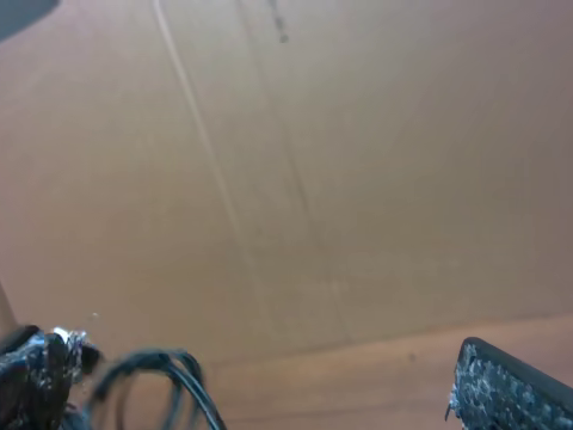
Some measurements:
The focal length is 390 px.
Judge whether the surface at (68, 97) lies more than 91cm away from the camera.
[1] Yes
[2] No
2
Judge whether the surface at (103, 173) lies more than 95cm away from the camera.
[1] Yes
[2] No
2
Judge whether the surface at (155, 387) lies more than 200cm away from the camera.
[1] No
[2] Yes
1
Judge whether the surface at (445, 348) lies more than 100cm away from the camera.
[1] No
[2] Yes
1
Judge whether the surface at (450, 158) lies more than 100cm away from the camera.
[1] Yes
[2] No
2
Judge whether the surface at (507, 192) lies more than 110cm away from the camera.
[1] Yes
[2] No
2
